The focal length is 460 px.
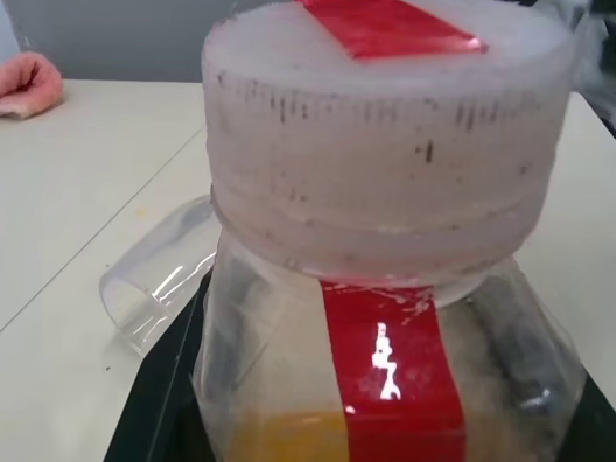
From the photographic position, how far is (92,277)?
0.986ft

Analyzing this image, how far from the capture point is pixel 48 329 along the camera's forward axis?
261 mm

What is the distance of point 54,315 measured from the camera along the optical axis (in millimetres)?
270

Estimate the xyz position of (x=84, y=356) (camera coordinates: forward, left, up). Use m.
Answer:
(0.244, 0.119, -0.067)

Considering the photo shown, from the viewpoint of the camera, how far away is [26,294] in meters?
0.29

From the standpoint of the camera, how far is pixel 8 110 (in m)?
0.54

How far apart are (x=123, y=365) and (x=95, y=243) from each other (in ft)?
0.42

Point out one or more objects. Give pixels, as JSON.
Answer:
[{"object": "wine glass", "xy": [152, 282]}]

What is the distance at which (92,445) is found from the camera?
202 mm

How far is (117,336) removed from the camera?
0.26 metres

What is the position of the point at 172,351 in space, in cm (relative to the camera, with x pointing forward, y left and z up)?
(6.9, 2.0, -1.8)

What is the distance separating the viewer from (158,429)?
0.06m
